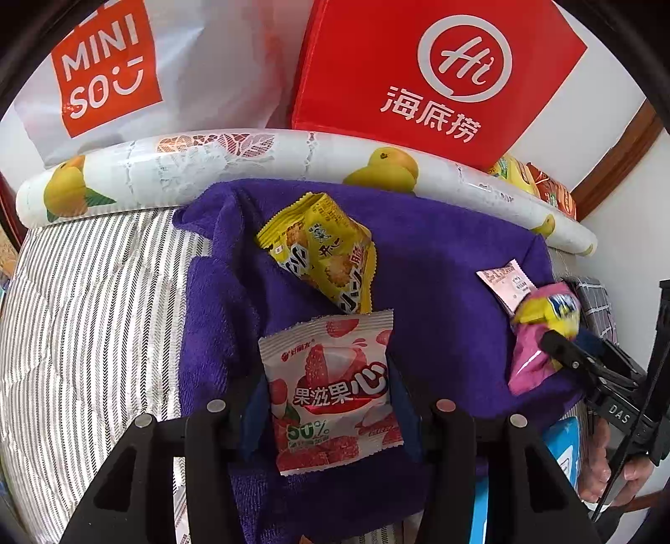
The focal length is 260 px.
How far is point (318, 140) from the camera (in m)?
0.145
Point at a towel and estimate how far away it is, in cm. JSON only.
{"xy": [440, 293], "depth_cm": 19.6}
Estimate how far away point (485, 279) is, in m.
0.207
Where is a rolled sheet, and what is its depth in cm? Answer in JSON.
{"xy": [168, 168], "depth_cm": 12.5}
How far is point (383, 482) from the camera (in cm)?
11.6
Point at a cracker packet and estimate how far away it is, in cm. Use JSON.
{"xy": [323, 251], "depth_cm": 13.4}
